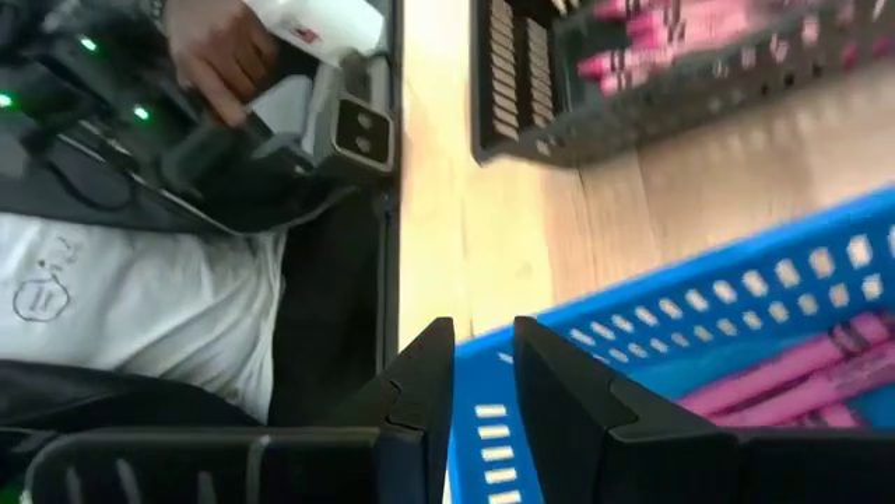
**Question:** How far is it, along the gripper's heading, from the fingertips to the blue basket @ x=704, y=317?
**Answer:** Roughly 1.8 centimetres

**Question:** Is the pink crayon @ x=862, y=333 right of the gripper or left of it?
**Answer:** Right

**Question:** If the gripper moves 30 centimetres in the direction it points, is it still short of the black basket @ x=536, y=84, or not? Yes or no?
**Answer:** No

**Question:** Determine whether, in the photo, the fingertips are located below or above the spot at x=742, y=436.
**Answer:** Above

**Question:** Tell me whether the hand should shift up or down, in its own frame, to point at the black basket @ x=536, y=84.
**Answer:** Up

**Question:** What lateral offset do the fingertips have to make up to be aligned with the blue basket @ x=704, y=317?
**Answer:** Right by 6.3 centimetres

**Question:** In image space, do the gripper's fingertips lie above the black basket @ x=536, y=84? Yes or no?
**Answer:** No

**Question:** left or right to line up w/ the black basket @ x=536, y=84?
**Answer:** Right

